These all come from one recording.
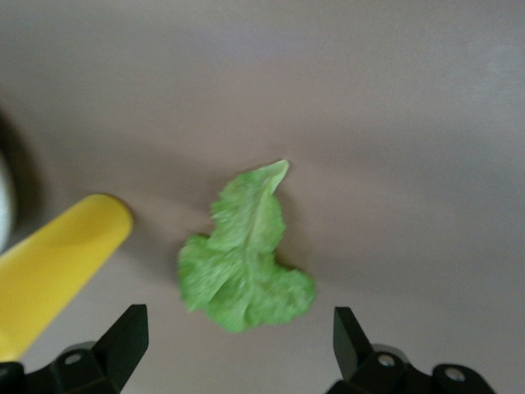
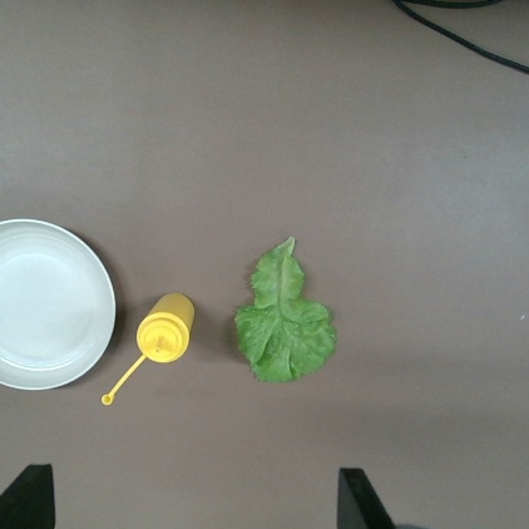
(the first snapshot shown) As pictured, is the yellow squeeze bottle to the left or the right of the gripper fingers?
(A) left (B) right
(A) left

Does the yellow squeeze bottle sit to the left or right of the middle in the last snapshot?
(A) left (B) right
(A) left

